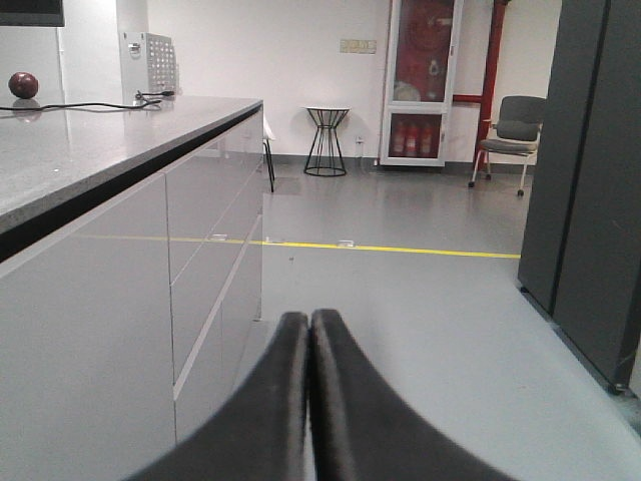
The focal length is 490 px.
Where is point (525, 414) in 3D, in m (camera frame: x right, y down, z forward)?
(0.677, 0.613, 1.557)

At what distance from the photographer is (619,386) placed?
64.91 inches

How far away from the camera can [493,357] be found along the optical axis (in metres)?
1.866

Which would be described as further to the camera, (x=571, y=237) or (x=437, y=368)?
(x=571, y=237)

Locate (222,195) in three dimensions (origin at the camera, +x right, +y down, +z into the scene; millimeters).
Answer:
(-199, -53, 1135)

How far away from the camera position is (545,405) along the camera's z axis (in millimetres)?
1601

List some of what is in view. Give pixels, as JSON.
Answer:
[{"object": "counter", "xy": [79, 150]}, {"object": "stool", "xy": [328, 140]}, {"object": "chair", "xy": [508, 140]}]

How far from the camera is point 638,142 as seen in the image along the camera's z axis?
1.556 metres

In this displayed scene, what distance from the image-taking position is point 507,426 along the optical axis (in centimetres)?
150.0

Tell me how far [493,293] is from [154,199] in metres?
2.089

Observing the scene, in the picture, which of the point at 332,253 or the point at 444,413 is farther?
the point at 332,253

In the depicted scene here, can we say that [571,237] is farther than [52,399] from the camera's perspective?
Yes

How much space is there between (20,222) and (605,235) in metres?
1.833

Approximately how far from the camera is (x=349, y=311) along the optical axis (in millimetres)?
2170

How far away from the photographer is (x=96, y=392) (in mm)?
545

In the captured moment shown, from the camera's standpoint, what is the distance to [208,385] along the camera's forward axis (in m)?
1.089

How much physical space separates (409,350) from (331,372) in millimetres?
1894

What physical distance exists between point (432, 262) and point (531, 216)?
2.079ft
